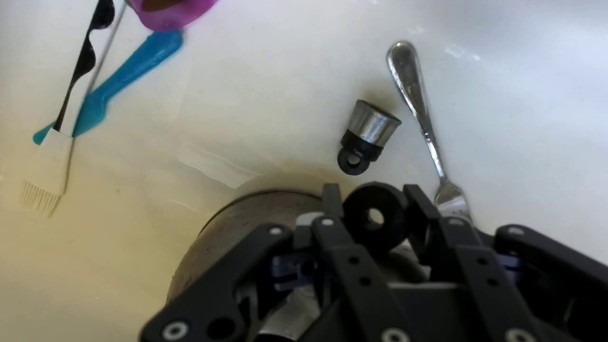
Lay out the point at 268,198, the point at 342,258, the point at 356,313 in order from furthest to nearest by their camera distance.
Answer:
1. the point at 268,198
2. the point at 342,258
3. the point at 356,313

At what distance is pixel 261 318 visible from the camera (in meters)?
0.11

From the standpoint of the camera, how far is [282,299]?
0.396 ft

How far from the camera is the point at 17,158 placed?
328mm

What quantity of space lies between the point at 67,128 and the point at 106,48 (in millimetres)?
81

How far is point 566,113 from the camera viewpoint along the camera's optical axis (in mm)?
307

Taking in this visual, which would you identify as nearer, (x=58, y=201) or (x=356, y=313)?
(x=356, y=313)

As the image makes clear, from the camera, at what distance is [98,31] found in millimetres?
293

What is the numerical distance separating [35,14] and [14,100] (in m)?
0.08

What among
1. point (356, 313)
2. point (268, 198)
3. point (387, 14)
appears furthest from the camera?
point (268, 198)

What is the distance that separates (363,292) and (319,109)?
0.24 m

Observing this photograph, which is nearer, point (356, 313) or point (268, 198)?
point (356, 313)

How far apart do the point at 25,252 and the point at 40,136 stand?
12.4 cm

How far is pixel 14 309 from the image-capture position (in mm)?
340

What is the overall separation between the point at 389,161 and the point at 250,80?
14.6 centimetres

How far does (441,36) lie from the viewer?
293mm

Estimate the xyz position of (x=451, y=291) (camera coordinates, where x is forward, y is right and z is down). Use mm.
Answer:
(94, 39, 32)

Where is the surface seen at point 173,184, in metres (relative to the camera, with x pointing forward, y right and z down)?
(0.334, -0.128, 0.011)

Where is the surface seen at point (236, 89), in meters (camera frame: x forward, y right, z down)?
(0.310, -0.063, -0.074)

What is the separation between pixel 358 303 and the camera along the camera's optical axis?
7.9cm

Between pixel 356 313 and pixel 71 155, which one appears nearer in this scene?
pixel 356 313

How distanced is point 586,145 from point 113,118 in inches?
16.94

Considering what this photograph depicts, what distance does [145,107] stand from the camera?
0.32 meters
